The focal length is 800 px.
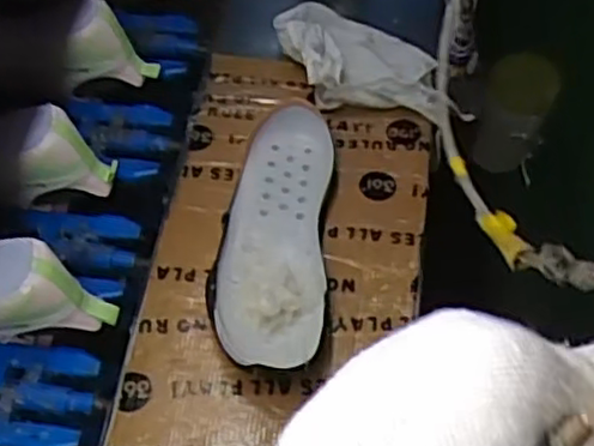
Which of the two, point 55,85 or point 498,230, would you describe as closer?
point 498,230

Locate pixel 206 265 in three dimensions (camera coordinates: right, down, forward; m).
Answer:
(-0.078, 0.037, 0.683)

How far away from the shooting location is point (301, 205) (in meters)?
0.69

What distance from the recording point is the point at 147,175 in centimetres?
77.8

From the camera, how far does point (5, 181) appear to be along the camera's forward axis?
0.72 meters

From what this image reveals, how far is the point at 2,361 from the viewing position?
0.66 metres

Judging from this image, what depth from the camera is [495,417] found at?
19.6 cm

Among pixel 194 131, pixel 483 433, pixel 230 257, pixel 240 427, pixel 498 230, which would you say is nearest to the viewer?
pixel 483 433

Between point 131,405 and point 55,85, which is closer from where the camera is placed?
point 131,405

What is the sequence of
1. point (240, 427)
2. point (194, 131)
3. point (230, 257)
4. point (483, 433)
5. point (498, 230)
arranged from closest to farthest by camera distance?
point (483, 433)
point (498, 230)
point (240, 427)
point (230, 257)
point (194, 131)

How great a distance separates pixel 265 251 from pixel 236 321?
2.78 inches

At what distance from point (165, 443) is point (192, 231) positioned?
0.19 meters

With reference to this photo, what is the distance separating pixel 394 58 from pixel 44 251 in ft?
1.29

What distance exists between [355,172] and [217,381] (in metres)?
0.24

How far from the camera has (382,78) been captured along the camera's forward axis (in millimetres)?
768

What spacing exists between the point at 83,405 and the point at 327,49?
1.308 ft

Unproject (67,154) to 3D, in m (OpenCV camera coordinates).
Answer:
(-0.200, -0.060, 0.690)

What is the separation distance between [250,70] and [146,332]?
29.8 centimetres

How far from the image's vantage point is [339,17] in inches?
32.23

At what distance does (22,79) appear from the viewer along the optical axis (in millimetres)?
800

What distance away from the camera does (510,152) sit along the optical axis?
90.7 centimetres

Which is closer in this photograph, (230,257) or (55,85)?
(230,257)

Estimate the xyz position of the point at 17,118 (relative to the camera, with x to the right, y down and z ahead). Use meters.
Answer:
(-0.255, -0.095, 0.722)
